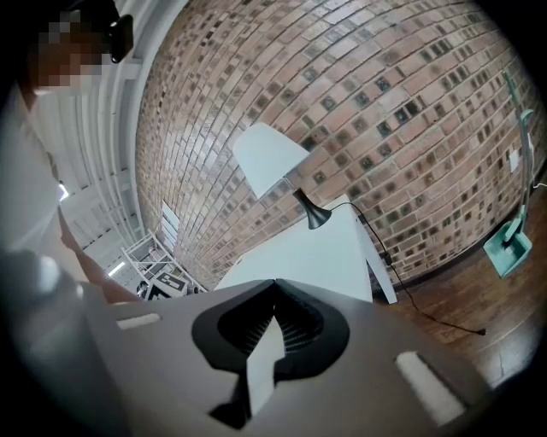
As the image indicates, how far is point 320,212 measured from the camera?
41.0 cm

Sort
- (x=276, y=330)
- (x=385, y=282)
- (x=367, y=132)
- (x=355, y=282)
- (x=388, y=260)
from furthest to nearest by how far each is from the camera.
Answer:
(x=385, y=282), (x=388, y=260), (x=367, y=132), (x=276, y=330), (x=355, y=282)

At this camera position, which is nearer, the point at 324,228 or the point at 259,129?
the point at 259,129

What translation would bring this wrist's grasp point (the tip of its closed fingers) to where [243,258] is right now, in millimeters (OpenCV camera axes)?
(-202, 215, 700)

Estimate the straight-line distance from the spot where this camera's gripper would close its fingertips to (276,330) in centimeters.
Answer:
16.9

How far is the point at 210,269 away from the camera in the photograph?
1.366 meters

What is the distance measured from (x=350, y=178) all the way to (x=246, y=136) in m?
0.379

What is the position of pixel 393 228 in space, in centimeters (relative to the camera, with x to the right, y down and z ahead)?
(49.9, 4.7, 43.1)

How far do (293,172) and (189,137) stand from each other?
0.638m

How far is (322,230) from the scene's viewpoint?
0.372 meters

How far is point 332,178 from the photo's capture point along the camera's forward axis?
45.0 cm

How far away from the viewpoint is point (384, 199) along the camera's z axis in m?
0.401

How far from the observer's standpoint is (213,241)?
1.006 metres

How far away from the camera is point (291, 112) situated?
1.254ft

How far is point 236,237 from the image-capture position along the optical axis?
84.7cm

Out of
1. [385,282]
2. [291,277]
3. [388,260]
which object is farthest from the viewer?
[385,282]

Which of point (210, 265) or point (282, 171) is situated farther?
point (210, 265)

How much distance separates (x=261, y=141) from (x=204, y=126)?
46.6cm

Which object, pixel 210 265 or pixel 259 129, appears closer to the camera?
pixel 259 129

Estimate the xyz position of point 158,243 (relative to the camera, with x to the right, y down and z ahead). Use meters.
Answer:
(-2.107, 0.480, 1.838)

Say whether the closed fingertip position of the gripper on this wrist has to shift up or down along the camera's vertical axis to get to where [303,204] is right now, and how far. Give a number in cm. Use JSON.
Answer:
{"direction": "up", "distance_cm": 9.6}

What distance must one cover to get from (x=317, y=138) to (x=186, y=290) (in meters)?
0.561

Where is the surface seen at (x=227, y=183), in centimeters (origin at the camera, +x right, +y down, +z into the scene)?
(-25.2, -17.7, 64.9)

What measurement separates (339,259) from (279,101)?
531mm

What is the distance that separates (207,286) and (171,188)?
5.838 feet

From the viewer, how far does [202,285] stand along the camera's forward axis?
2.013 m

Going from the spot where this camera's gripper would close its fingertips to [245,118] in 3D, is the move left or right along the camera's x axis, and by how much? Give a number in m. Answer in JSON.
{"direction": "left", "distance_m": 0.114}
